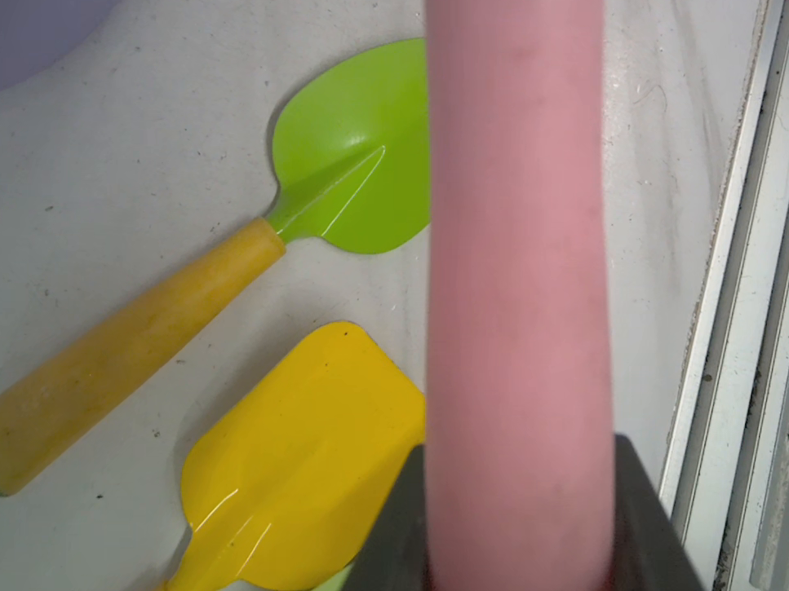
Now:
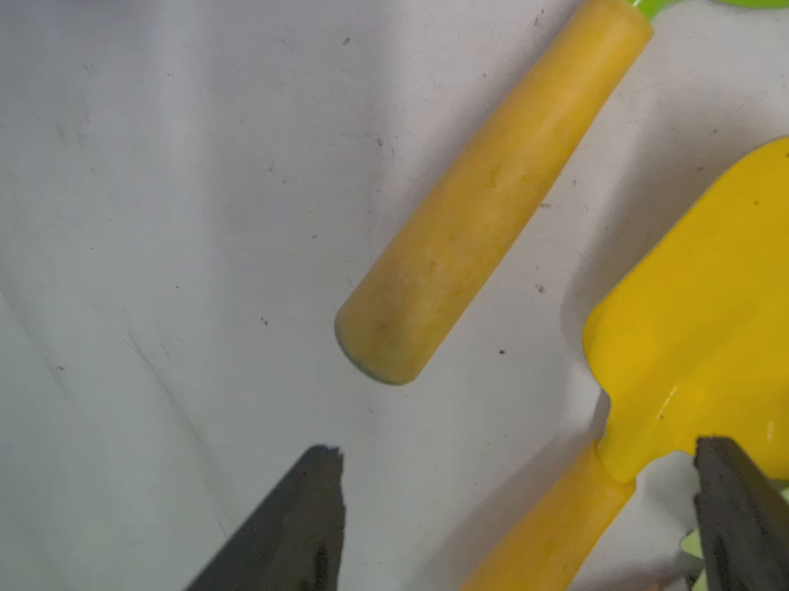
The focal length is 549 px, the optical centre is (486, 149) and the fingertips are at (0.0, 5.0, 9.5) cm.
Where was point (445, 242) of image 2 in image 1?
[94, 365]
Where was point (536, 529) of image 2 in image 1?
out of view
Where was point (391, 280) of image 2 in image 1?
[31, 393]
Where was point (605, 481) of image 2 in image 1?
out of view
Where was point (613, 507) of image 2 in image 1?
out of view
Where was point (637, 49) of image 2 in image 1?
[273, 259]
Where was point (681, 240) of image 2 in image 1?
[274, 389]
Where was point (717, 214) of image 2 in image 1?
[301, 371]
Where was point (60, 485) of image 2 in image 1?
out of view
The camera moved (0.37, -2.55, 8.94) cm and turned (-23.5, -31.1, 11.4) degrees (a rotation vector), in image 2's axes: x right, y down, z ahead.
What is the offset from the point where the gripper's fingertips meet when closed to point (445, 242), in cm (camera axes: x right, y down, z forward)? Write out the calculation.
Match in image 1: (94, 365)
Lens distortion: small, but non-square pixels can throw off triangulation
Estimated depth ~ 12.4 cm
Right of the camera = (x - centre x) * depth / focal length = (445 - 486) * 12.4 / 549 = -0.9 cm
Down from the camera = (y - centre y) * depth / focal length = (242 - 149) * 12.4 / 549 = 2.1 cm
Offset = (right, down, depth) - fingertips = (-0.9, 2.1, 12.4) - (0.0, 5.0, 9.5) = (-0.9, -2.9, 2.9) cm
If I closed now, would that point be between the fingertips? no
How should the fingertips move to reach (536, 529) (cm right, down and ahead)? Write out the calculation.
Match in image 1: out of view, so can't triangulate
Estimated depth ~ 16.1 cm
Right of the camera ~ 1.4 cm
Down from the camera ~ 10.5 cm
Offset = (right, down, depth) - fingertips = (1.4, 10.5, 16.1) - (0.0, 5.0, 9.5) = (1.4, 5.5, 6.6) cm
If I closed now, would that point be between the fingertips? no
